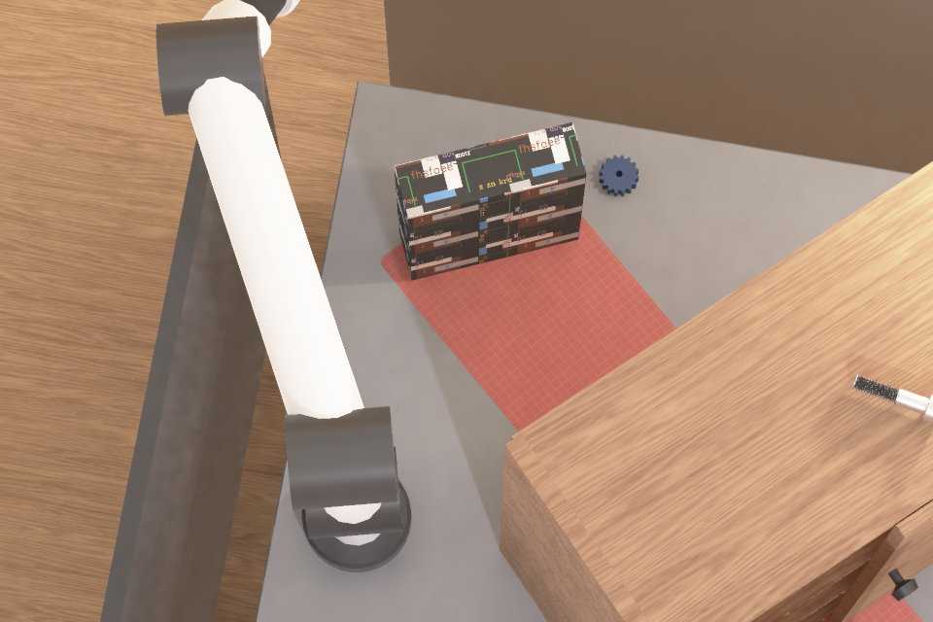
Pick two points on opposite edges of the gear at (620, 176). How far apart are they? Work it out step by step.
Physical size ~ 4.1 cm
Edge pixels: (601, 169), (636, 182)
Apparent size = sqrt((636 - 601)**2 + (182 - 169)**2) = 37 px
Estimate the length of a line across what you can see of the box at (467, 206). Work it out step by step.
Physical size ~ 20.6 cm
Edge pixels: (399, 224), (585, 178)
Apparent size = sqrt((585 - 399)**2 + (224 - 178)**2) = 192 px
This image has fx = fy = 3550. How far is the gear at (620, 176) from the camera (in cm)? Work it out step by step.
Distance = focal length * physical size / apparent size = 3550 * 4.1 / 37 = 393.4 cm
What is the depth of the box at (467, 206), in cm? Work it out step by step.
Distance = focal length * physical size / apparent size = 3550 * 20.6 / 192 = 380.9 cm
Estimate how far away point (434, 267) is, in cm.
381.9
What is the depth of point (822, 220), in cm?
386.7
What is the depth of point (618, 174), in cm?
387.8
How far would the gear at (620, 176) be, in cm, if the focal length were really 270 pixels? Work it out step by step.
Distance = focal length * physical size / apparent size = 270 * 4.1 / 37 = 29.9 cm
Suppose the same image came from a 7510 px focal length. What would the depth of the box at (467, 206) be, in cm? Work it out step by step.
Distance = focal length * physical size / apparent size = 7510 * 20.6 / 192 = 805.8 cm
